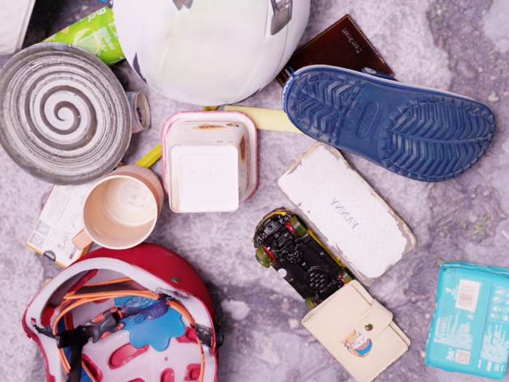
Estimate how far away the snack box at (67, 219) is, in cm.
87.3
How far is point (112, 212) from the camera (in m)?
0.749
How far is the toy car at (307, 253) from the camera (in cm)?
81.7
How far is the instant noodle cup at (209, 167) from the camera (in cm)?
78.4
